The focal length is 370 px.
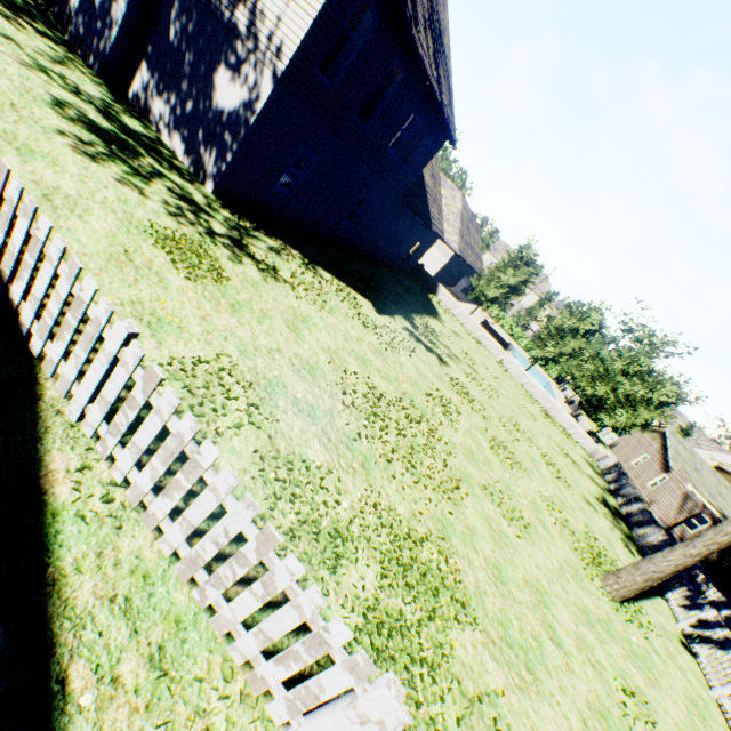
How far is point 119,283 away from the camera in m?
5.45

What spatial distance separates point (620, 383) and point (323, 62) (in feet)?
96.2

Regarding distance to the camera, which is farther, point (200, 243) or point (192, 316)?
point (200, 243)

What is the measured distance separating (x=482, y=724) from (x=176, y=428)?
508 cm

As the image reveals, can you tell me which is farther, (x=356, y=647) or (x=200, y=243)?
(x=200, y=243)

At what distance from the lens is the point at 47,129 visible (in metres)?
7.04

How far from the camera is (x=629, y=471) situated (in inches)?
1359

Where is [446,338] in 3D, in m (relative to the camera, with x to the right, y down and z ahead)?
(4.44, -1.48, 20.16)

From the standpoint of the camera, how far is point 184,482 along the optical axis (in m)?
3.10

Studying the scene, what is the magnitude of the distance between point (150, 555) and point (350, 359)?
6502 mm

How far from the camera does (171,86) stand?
1077 cm

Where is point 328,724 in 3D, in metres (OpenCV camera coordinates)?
(-0.28, 2.74, 2.79)

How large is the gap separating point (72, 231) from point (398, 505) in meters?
6.77

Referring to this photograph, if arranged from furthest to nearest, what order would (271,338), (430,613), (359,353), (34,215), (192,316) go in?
(359,353)
(271,338)
(192,316)
(430,613)
(34,215)

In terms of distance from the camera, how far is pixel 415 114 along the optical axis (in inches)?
558

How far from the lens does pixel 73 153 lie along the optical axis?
7.09 m

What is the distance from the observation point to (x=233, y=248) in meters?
9.14

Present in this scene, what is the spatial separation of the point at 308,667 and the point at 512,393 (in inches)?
841

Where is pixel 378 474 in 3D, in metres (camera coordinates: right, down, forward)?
(0.24, 1.98, 6.63)

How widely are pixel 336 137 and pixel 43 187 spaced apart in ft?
30.0

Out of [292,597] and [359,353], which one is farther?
[359,353]

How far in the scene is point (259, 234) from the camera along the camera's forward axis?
36.6 feet

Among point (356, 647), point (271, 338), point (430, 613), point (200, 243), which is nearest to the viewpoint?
point (356, 647)
